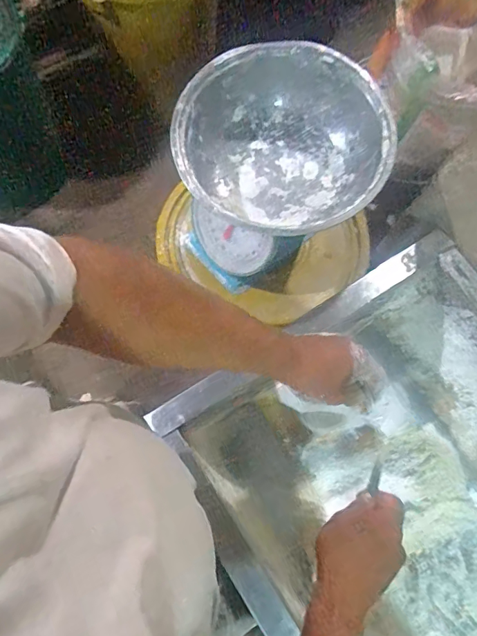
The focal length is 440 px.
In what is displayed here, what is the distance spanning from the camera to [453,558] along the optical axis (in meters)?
0.806

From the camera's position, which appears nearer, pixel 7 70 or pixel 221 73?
pixel 221 73

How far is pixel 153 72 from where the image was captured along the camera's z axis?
141.8cm

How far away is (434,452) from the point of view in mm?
814

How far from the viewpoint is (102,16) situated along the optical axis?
1226 mm

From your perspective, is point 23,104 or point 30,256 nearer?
point 30,256

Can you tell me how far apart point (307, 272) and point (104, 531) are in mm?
722

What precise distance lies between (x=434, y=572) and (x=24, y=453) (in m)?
0.845

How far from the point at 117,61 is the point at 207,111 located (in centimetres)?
91.3

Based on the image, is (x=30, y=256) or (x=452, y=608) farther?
(x=452, y=608)

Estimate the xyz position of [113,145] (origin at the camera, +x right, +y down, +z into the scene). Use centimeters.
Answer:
(-46.6, -64.5, 165.1)

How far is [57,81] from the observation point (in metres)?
1.504

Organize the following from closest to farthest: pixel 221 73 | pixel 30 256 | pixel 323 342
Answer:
pixel 30 256 < pixel 323 342 < pixel 221 73

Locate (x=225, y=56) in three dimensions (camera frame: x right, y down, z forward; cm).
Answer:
(-1.8, -37.6, 63.4)

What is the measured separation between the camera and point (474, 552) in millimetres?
799

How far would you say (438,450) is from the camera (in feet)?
2.670

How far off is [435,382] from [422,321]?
120mm

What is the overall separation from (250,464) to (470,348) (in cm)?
41.4

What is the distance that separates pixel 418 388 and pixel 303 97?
0.554 m

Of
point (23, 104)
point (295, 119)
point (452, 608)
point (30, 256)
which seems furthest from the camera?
point (23, 104)

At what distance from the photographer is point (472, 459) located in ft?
2.622

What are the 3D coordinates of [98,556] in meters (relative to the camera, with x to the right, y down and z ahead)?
(-0.085, 0.144, 0.267)

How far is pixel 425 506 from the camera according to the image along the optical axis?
79.2 centimetres
